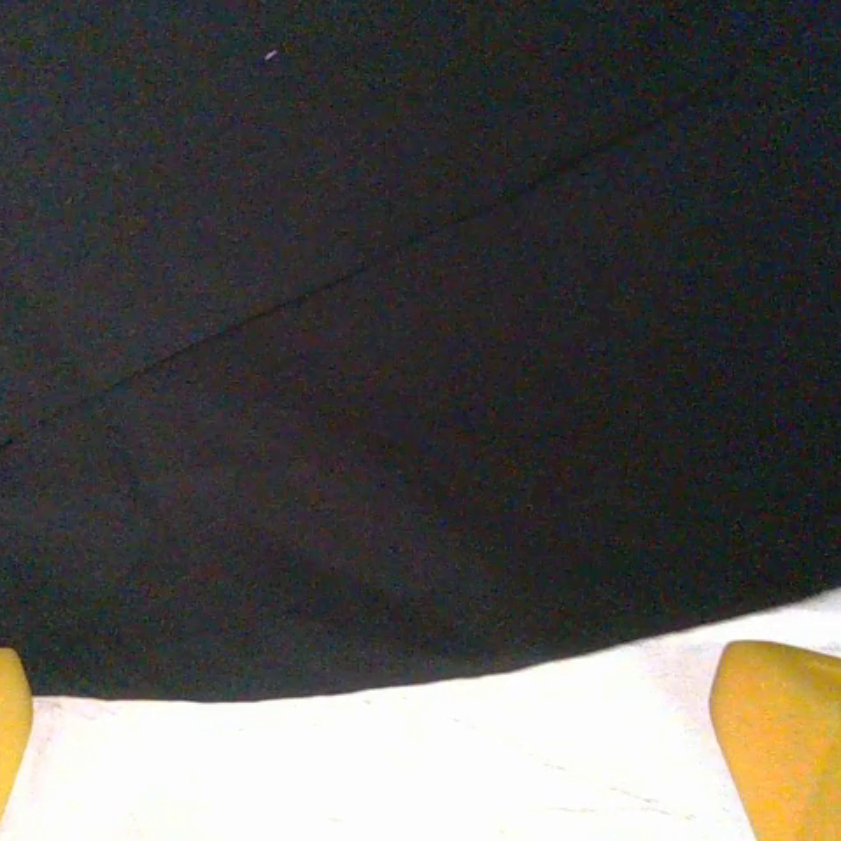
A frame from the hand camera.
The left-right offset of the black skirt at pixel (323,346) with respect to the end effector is 9 millimeters to the left.
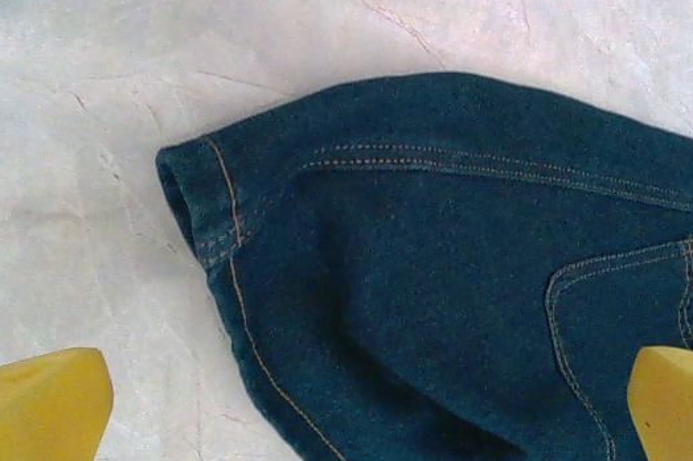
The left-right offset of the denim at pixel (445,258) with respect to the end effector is 36 millimeters to the right.
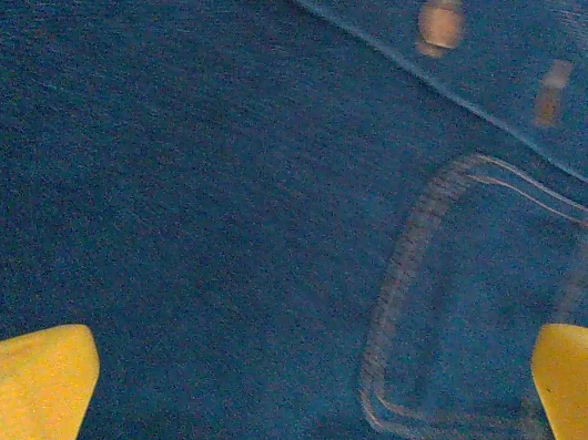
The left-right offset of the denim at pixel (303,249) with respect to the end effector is 3 millimeters to the left.
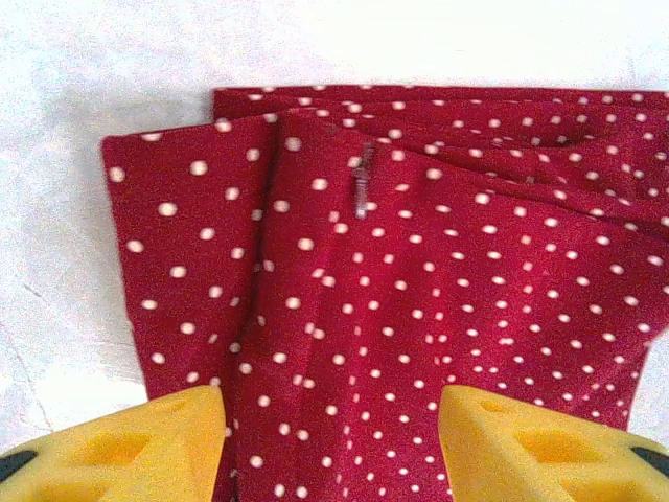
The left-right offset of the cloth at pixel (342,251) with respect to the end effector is 4 millimeters to the right.
